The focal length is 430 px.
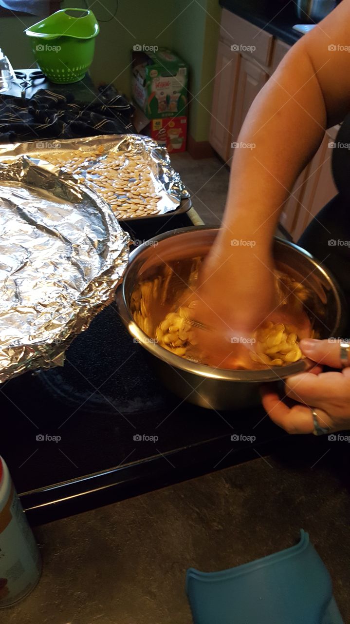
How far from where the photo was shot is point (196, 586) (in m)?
0.46

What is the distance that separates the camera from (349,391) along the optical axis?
1.61ft

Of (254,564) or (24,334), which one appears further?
(24,334)

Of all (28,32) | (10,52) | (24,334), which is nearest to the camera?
(24,334)

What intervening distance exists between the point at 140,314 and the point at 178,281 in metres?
0.12

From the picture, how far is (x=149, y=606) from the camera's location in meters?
0.48

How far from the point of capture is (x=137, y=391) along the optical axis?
25.2 inches

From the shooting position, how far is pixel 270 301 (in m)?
0.64

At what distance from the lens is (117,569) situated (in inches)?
20.0

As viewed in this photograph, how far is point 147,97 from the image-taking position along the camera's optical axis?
2424 mm

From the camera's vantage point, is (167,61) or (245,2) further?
(167,61)

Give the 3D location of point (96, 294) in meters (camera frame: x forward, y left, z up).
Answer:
(0.59, 0.11, 0.02)

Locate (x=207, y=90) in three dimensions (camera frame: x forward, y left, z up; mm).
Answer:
(2426, -179, 1231)

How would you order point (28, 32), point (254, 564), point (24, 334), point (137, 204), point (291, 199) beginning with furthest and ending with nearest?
point (291, 199)
point (28, 32)
point (137, 204)
point (24, 334)
point (254, 564)

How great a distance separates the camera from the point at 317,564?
17.9 inches

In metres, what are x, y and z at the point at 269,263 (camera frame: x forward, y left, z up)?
(0.63, -0.14, 0.07)

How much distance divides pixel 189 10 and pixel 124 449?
8.17 feet

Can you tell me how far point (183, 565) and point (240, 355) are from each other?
0.88 feet

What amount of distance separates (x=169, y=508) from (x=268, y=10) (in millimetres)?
2170

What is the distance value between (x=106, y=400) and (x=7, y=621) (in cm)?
27

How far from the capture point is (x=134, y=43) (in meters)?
2.51

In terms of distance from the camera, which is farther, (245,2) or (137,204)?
(245,2)

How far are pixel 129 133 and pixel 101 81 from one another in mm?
1685
